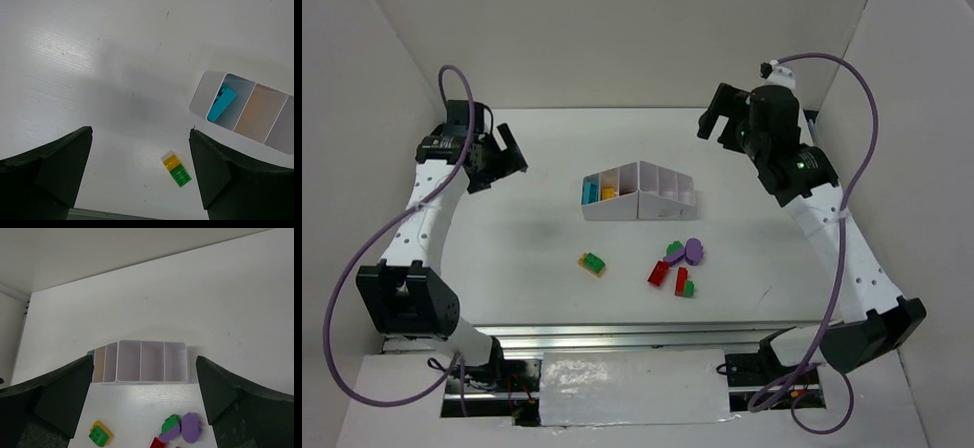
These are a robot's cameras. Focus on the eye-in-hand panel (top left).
**I need to line up with the green-yellow lego at <176, 169>. How far sideways? No need to be exact. Don't use digits.**
right: seven centimetres

**Determine the axial distance between the fingertips and the green-yellow lego at <176, 169>. No need to be exact. Don't use digits.**
seven centimetres

